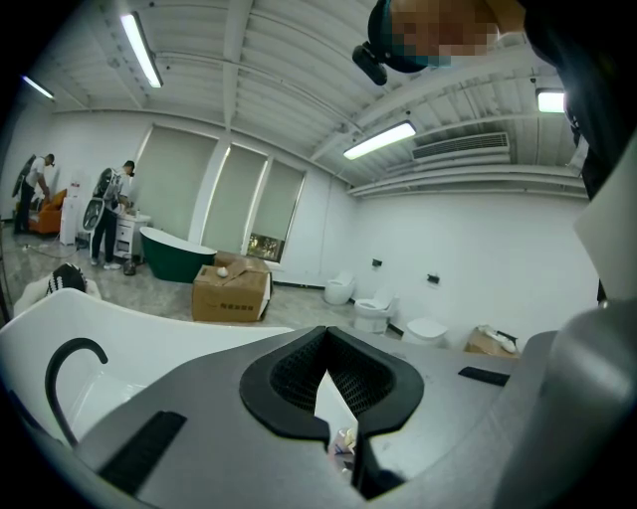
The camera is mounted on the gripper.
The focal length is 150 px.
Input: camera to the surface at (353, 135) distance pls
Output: 192.7 cm
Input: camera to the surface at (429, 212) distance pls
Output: 212.2 cm
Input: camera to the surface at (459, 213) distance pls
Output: 171.4 cm
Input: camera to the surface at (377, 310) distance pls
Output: 202.6 cm
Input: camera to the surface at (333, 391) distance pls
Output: 46.9 cm
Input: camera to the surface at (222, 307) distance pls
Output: 134.4 cm
